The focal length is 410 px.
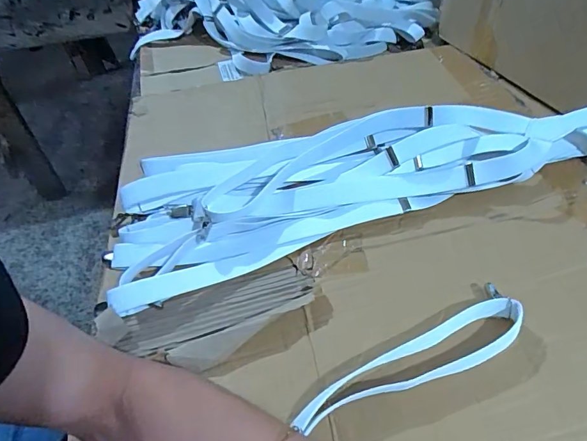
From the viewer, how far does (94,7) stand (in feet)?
3.863

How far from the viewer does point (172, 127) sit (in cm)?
68.9

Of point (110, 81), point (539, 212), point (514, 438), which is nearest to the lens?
point (514, 438)

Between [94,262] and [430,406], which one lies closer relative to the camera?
[430,406]

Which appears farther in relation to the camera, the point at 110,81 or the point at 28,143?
the point at 110,81

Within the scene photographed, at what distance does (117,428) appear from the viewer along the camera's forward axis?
0.296m

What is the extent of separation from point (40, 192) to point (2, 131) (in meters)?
0.268

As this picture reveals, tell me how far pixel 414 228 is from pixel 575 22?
0.355 m

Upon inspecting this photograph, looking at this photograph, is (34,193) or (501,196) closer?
(501,196)

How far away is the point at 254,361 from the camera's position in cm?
37.7

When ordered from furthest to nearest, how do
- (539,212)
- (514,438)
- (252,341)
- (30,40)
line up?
1. (30,40)
2. (539,212)
3. (252,341)
4. (514,438)

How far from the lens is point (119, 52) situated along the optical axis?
87.72 inches

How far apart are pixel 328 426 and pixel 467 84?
0.545 metres

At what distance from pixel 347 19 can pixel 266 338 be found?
58.1cm

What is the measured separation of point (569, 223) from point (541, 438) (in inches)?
8.84

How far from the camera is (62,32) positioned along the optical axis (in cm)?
125.7

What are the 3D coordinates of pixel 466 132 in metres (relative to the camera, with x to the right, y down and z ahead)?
(0.203, -0.103, 0.457)

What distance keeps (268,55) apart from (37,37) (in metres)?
0.876

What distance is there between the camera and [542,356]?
1.090 feet

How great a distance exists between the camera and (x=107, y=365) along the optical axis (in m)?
0.297

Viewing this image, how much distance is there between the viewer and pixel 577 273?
0.373 meters

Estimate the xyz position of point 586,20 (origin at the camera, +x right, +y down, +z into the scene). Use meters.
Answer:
(0.373, -0.253, 0.474)

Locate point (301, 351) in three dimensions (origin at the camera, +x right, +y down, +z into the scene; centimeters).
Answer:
(0.9, 11.7, 37.7)
